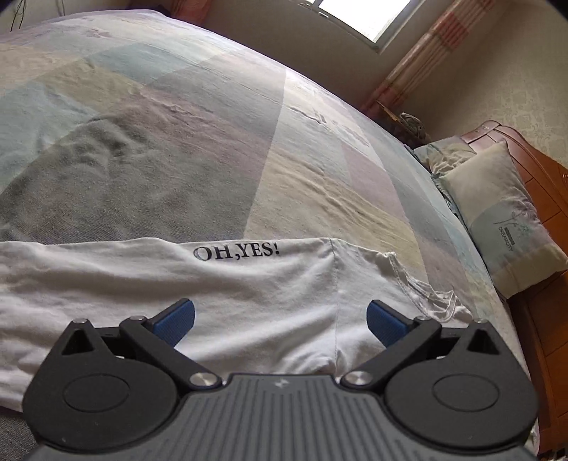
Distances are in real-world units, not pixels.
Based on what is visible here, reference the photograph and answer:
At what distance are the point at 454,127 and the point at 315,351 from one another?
7.184 ft

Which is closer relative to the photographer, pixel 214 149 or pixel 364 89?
pixel 214 149

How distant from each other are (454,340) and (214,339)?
6.05 inches

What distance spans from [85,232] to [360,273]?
0.308 metres

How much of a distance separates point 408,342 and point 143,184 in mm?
253

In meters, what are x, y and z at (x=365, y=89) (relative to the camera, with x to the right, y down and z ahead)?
(0.757, -1.341, 2.008)

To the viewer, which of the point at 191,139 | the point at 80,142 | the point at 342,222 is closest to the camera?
the point at 80,142

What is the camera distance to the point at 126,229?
0.635 feet

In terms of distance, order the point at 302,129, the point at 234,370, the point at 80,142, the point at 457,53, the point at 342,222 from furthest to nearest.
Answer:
the point at 457,53, the point at 302,129, the point at 342,222, the point at 80,142, the point at 234,370

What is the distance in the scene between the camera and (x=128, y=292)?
0.163 metres

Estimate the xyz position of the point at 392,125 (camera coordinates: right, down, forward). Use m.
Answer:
(0.810, -0.828, 1.679)

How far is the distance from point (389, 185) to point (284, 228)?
444 millimetres

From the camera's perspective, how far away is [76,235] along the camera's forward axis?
163 millimetres

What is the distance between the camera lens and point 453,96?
167.7 centimetres

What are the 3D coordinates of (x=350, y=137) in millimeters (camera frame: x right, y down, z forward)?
(203, -297, 717)

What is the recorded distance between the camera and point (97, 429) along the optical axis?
3.4 centimetres

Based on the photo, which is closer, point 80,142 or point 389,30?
point 80,142

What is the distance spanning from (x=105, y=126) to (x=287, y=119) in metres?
0.382

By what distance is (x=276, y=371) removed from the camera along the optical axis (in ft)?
0.606

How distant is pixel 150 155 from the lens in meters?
0.259

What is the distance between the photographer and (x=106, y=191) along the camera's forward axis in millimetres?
202

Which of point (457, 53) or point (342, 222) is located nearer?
point (342, 222)

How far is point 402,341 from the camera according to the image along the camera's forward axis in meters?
0.072
